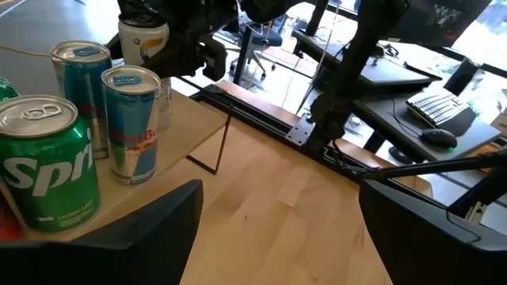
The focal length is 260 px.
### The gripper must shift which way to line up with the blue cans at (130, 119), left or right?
Going by the photo, left.

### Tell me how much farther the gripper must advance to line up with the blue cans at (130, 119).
14.7 cm more.

